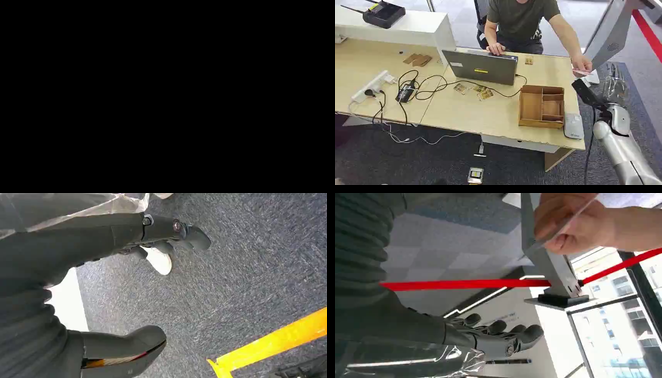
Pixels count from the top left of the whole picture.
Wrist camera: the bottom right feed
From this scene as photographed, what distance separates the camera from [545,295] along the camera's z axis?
106.2 centimetres

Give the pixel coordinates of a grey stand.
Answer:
(550, 266)

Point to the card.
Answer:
[566,221]
